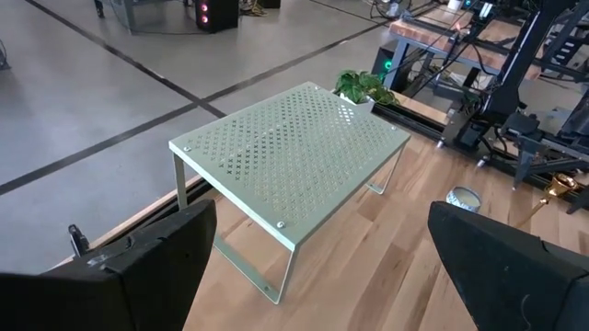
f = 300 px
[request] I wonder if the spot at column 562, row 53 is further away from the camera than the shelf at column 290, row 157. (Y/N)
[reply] Y
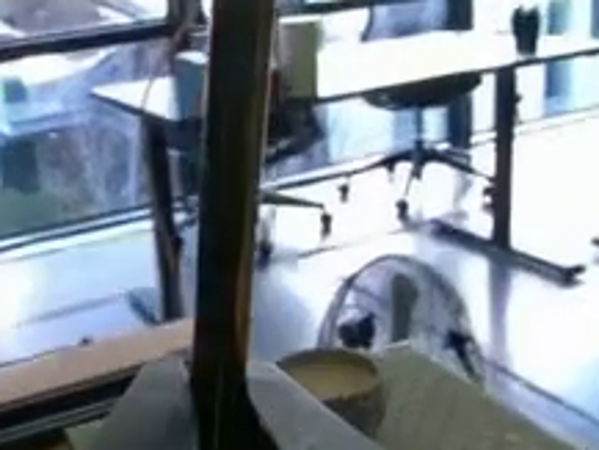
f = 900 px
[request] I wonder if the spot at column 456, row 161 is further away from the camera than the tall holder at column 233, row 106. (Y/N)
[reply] Y
